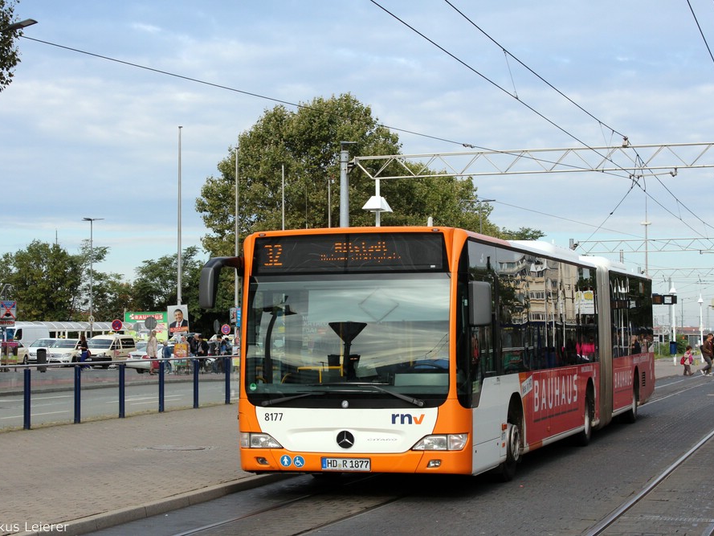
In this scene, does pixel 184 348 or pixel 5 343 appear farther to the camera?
pixel 5 343

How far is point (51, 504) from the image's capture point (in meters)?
9.76

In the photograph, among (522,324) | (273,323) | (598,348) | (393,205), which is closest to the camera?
(273,323)

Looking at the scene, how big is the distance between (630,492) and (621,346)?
328 inches

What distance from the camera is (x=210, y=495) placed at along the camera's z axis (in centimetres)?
1083

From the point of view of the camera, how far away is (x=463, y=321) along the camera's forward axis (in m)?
10.5

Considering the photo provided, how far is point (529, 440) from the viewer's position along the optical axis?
41.8ft

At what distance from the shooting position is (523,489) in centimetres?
1138

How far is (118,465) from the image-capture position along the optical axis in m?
12.8

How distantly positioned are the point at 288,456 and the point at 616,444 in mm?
7536

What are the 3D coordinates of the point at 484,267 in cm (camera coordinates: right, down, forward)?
(138, -1, 1148)

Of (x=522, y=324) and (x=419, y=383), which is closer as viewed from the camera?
(x=419, y=383)

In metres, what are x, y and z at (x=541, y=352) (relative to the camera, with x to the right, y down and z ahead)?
(2.36, 1.08, 13.62)

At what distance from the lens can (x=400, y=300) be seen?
10548 mm

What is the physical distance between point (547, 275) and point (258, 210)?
50445 mm

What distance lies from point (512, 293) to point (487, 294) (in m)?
2.20

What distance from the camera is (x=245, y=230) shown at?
212 feet

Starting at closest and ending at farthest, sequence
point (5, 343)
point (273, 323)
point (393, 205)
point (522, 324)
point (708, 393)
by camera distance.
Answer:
1. point (273, 323)
2. point (522, 324)
3. point (708, 393)
4. point (5, 343)
5. point (393, 205)

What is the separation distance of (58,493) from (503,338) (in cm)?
501

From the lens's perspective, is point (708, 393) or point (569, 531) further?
point (708, 393)

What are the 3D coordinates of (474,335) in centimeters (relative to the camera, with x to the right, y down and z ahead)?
(118, 68, 1077)

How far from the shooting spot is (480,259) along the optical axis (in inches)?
448

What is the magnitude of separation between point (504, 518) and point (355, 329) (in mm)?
2326
